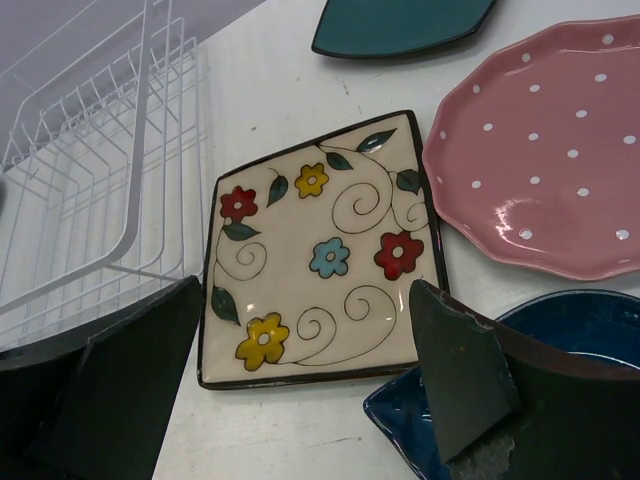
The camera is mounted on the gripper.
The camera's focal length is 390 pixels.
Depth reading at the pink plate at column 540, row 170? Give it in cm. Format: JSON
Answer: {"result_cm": 26.7}
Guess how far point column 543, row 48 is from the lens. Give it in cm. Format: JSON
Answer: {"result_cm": 29.2}
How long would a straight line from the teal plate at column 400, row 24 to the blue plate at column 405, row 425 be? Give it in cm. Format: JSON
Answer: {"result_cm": 35.0}
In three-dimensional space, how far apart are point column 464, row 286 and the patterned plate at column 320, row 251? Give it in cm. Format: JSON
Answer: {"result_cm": 11.6}
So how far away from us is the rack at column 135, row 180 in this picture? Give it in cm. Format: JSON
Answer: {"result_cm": 31.0}
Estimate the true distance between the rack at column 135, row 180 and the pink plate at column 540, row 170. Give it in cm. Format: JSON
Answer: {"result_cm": 30.2}
